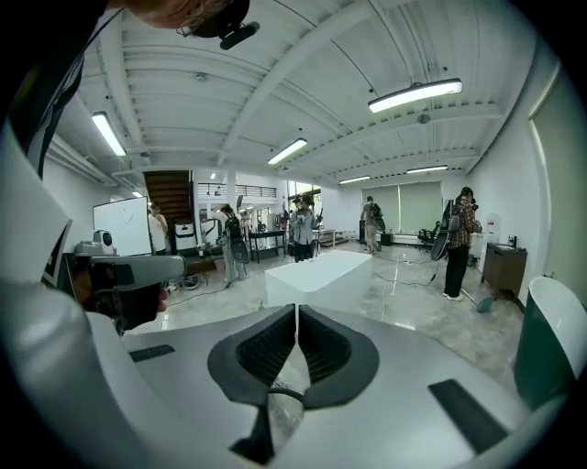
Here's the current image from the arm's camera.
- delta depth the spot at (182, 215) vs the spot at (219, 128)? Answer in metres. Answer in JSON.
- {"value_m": 1.75}
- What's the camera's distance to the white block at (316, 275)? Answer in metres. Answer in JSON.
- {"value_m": 1.48}
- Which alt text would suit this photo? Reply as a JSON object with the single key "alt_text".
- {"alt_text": "Fisheye view past a gripper's dark jaws into a bright white room where several people stand around a white box-like table"}
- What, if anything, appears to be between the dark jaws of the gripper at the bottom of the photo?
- Something clear or whitish, like crumpled plastic
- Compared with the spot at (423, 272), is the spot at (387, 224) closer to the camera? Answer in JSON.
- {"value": false}
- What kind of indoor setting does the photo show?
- A workshop or lab-like room
